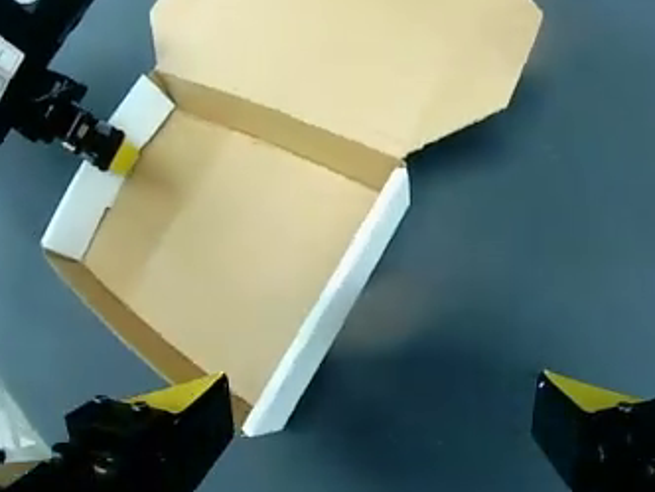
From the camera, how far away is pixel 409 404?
192 mm

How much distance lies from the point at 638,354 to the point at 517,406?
73 mm

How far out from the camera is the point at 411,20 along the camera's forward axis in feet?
0.629

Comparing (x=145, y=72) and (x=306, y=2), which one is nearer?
(x=306, y=2)

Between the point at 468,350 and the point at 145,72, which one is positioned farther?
the point at 145,72

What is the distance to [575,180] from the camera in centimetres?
20.2

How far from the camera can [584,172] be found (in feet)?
0.662

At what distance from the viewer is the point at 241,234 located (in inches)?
9.44

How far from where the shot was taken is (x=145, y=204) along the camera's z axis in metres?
0.266

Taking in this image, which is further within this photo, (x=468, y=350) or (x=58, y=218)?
(x=58, y=218)

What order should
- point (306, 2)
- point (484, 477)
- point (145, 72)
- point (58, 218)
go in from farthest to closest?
point (145, 72), point (58, 218), point (306, 2), point (484, 477)

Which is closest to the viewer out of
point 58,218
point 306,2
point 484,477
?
point 484,477

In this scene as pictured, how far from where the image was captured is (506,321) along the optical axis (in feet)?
0.630

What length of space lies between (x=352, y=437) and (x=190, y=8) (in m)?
0.289

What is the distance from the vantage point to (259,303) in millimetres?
225

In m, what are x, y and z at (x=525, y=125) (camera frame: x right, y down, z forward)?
(0.116, -0.072, 0.218)

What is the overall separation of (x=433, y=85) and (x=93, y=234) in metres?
0.249

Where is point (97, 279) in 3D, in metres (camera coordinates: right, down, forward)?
(-0.162, 0.024, 0.259)

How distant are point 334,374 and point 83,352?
7.11 inches

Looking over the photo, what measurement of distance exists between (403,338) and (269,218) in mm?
101

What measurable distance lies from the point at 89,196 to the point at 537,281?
0.289 m

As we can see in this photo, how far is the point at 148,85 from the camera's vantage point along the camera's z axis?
0.263 metres

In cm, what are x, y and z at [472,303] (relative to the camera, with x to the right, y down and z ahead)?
(7.2, 2.9, 19.9)
